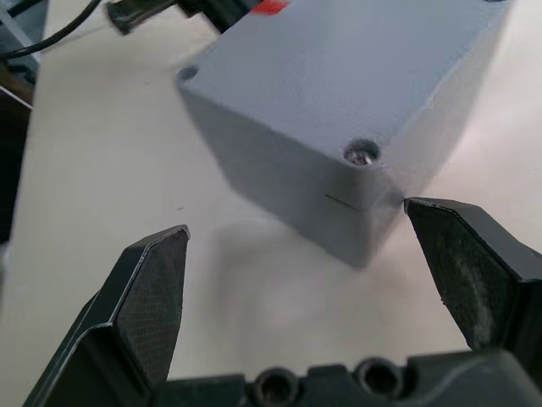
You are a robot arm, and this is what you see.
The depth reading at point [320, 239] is 114 mm.
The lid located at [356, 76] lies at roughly 85 mm from the camera.
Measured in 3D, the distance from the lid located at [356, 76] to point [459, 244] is 48 mm.
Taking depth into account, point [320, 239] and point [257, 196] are 28 mm apart.
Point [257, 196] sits 124 mm from the camera.
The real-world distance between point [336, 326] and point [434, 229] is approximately 42 mm.
